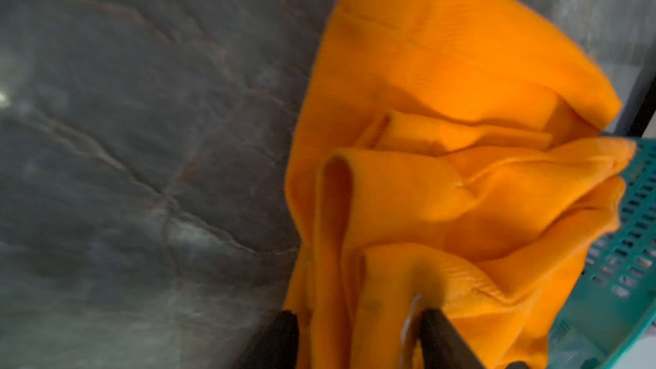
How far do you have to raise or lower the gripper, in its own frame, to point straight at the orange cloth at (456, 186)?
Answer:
up: 4.3 cm
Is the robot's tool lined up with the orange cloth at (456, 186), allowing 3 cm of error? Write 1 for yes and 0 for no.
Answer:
0
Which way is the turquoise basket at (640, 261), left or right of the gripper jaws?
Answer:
right
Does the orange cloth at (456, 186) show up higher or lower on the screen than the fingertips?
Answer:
higher
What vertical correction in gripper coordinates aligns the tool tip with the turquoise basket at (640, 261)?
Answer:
down: 6.4 cm
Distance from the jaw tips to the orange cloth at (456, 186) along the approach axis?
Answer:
2.0 cm
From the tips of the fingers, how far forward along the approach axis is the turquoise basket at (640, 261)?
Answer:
9.6 cm
